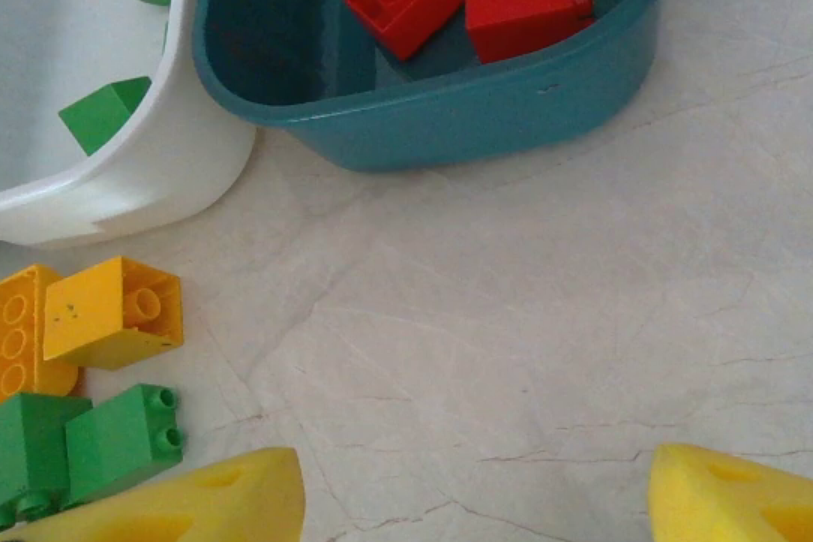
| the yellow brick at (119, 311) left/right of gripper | left |
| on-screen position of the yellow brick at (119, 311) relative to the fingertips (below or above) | above |
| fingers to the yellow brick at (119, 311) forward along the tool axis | 0.12 meters |
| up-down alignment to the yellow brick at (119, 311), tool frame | 0.04 meters down |
